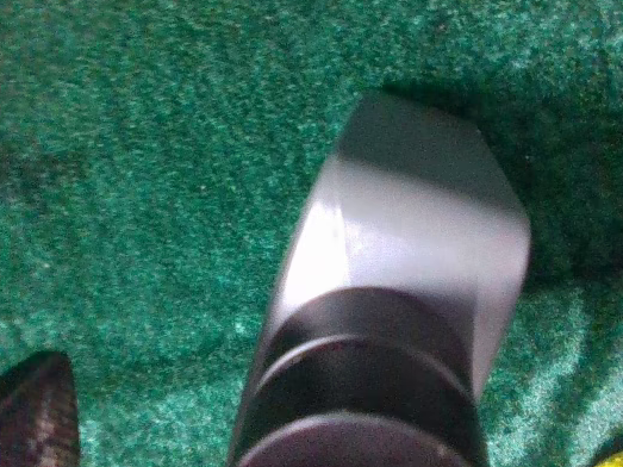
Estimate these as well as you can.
For this image, determine the depth of point column 344, row 167.
Options: 38.0 centimetres | 5.6 centimetres | 10.6 centimetres | 20.0 centimetres
10.6 centimetres
Report the point-to-point distance between point column 392, row 379 and point column 344, row 167.
Options: 3.6 centimetres | 1.7 centimetres | 7.5 centimetres
3.6 centimetres
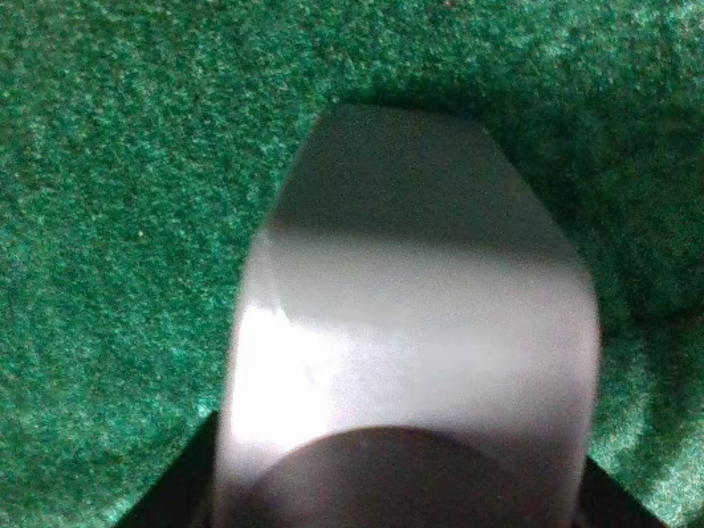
For this image, determine the depth of point column 129, row 484.
Options: 9.7 centimetres | 19.7 centimetres
19.7 centimetres
Report the point-to-point distance between point column 462, row 219 and point column 220, row 228.
Options: 4.0 centimetres | 6.1 centimetres | 2.6 centimetres | 9.3 centimetres
9.3 centimetres
